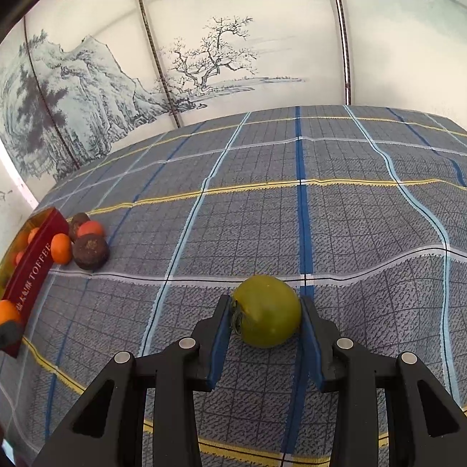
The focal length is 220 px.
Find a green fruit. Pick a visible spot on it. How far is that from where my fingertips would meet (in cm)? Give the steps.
Where the fingertips would meet: at (266, 304), depth ≈ 12.9 cm
Green fruit: at (266, 311), depth ≈ 9.8 cm
Ahead = object depth − fingertip depth = 9.8 − 12.9 = -3.1 cm
Right of the fingertips ≈ 0.0 cm
Down from the fingertips ≈ -0.6 cm
Distance = √(ahead² + right² + down²) = √((-3.1)² + 0.0² + (-0.6)²) = 3.2 cm
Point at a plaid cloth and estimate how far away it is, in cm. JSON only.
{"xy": [336, 216], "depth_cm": 17.4}
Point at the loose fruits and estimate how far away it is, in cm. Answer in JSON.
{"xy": [88, 246], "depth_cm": 17.1}
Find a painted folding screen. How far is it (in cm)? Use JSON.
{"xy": [228, 65], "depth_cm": 42.5}
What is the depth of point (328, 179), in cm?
20.8
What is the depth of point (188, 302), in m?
0.14
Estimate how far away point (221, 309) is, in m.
0.10
